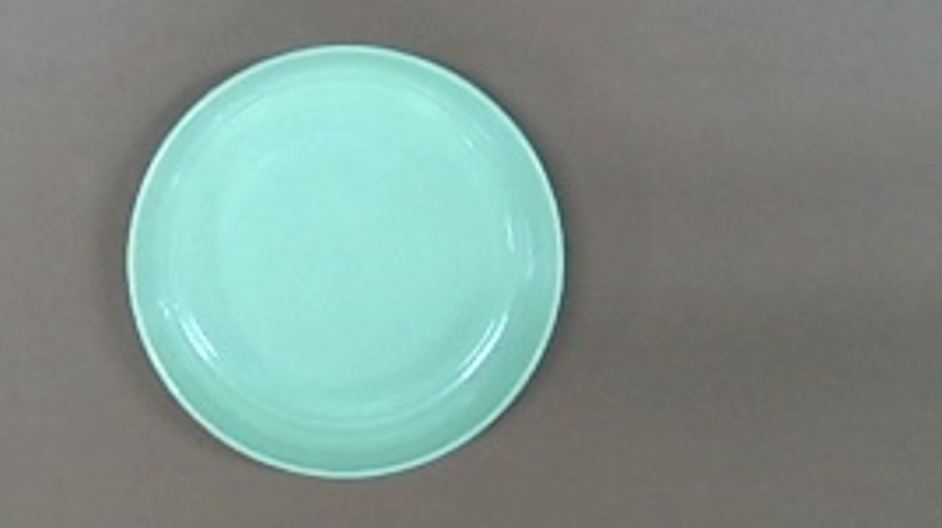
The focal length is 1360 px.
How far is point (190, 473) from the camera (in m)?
0.653
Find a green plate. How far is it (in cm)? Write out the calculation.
Location: (344, 264)
Opposite edges: (192, 416), (499, 109)
Span in the image = √((499 − 192)² + (416 − 109)²) = 434 px
Real span ≈ 20.1 cm
Distance = focal length × real span ÷ span in the image = 1360 × 20.1 ÷ 434 = 63.0 cm
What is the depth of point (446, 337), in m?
0.646
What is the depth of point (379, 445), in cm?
63.7
